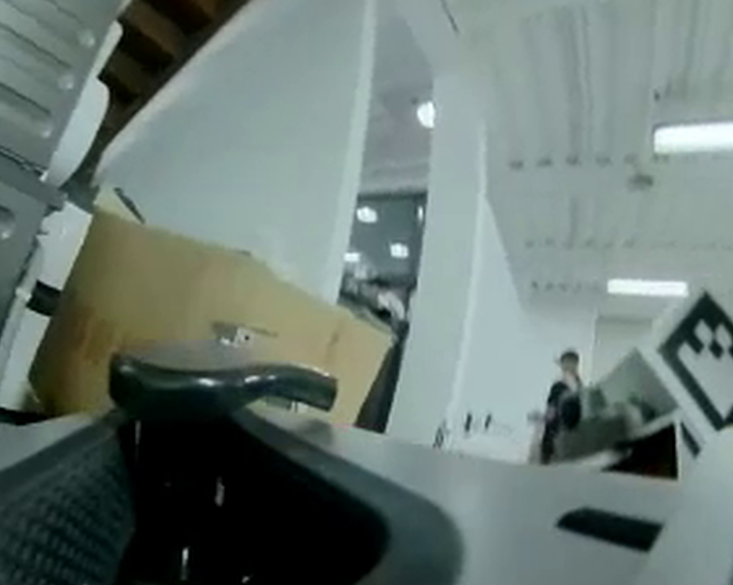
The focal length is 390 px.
- Please report the distance between the lens and the surface at 389,246. Report lengths in m. Number only.
= 4.7
- At what distance from the camera does the surface at 405,369 appear in m? Number only.
= 1.9
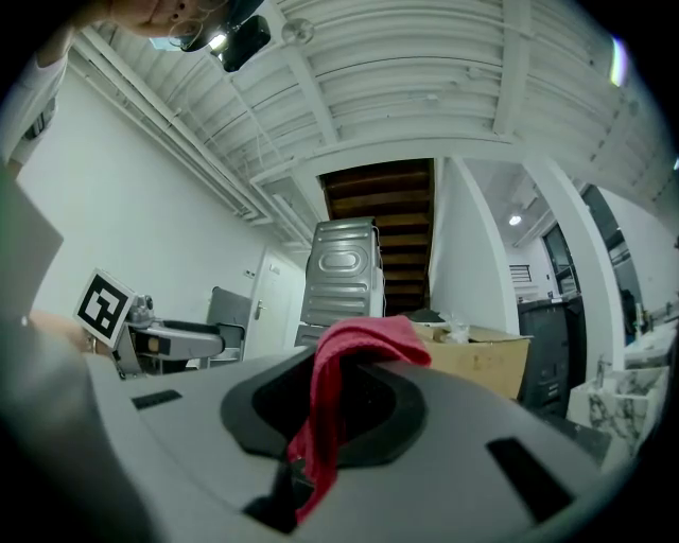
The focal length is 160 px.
- Please report the distance between the lens and the surface at 283,216. Report lengths in m. Number only.
= 2.2
- At what distance from the camera does the surface at 309,209 appear in m? Number only.
= 2.2
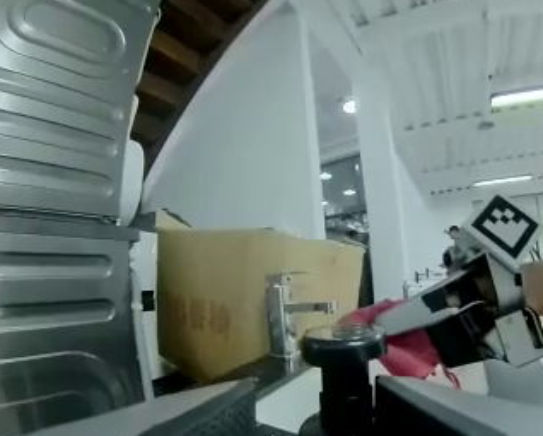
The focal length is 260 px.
- Please report the distance between the lens and the surface at 243,255. Report lengths in m. Number only.
= 0.6
- At what distance from the camera does the surface at 509,153 appear in m? Number only.
= 3.4
